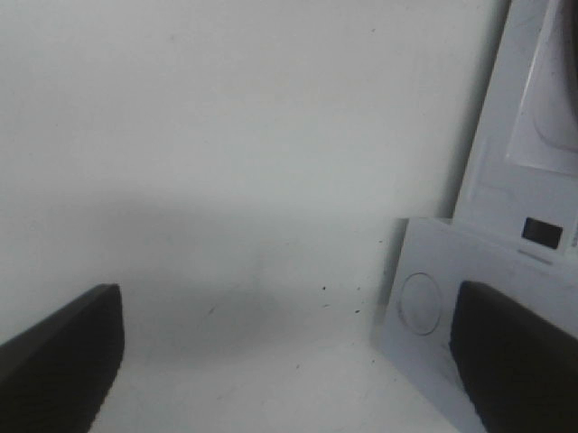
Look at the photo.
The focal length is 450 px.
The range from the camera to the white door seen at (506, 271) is 22.1 cm.
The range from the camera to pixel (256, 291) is 28.2 cm.
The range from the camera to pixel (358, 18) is 26.7 cm.
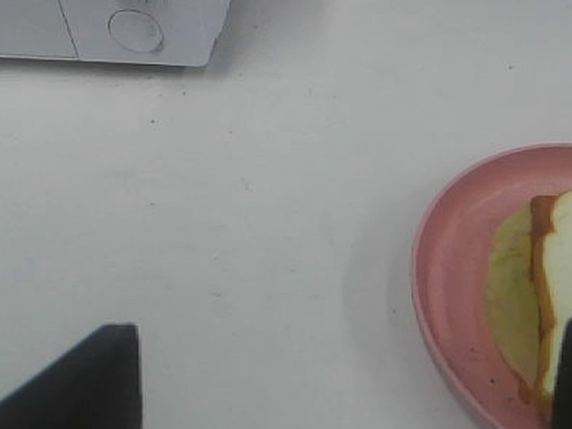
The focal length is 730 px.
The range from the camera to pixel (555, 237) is 36.7 cm.
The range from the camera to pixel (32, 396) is 9.5 cm.
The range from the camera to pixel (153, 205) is 46.2 cm.
